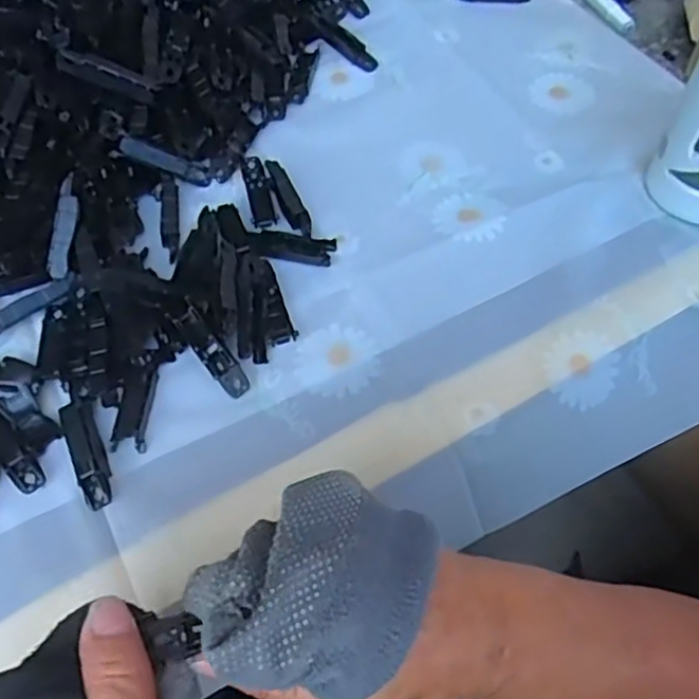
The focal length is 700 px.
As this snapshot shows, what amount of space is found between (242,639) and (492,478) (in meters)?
0.200

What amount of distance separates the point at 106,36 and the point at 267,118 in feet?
0.390

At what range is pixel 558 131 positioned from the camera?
0.511 meters

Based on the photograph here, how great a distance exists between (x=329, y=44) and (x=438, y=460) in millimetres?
354

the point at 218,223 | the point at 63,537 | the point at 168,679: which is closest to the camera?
the point at 168,679

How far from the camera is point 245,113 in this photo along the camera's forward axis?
1.678ft

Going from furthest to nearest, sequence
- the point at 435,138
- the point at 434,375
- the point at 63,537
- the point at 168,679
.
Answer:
the point at 435,138 > the point at 434,375 > the point at 63,537 > the point at 168,679

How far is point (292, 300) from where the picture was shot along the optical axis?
431mm

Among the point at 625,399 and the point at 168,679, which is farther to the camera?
the point at 625,399

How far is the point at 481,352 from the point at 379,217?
12.2cm

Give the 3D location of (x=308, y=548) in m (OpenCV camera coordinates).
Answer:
(-0.015, 0.071, 0.248)

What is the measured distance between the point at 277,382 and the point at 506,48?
13.61 inches

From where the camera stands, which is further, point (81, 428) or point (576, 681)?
point (81, 428)

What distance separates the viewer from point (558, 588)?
28.3 cm

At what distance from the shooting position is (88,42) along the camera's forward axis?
1.631 feet

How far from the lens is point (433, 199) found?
1.568 feet

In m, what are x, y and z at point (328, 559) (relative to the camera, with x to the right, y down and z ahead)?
(-0.007, 0.075, 0.247)

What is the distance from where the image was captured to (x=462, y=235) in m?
0.457

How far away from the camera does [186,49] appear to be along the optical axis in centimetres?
51.0

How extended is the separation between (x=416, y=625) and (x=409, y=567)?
0.021m

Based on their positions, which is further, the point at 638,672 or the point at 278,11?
the point at 278,11

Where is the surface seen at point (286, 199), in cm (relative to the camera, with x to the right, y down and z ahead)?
(-4.1, -9.7, 46.6)

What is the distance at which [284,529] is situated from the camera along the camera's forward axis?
25.5cm
